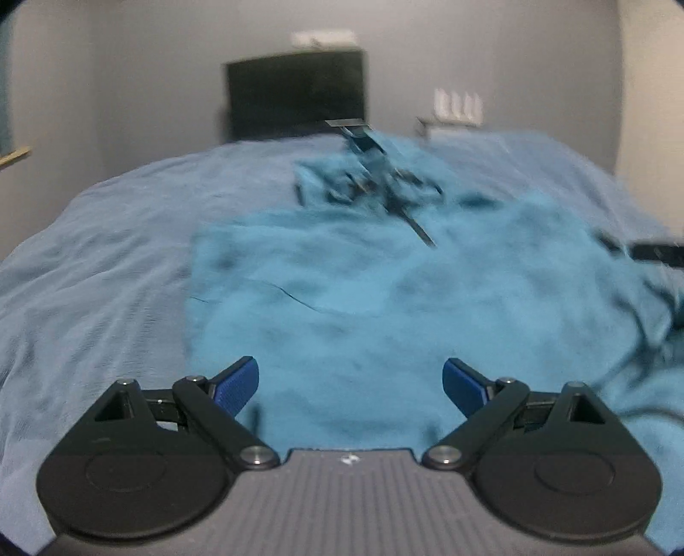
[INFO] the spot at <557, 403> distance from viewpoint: 3 inches.
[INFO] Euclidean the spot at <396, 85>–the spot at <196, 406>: 77 inches.
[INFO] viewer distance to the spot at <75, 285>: 13 inches.
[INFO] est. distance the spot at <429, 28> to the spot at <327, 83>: 30 inches.
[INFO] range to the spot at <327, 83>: 57 inches.
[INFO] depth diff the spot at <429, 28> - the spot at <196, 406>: 52 inches.
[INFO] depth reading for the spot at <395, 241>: 17 inches.
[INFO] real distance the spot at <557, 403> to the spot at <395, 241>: 14 inches.
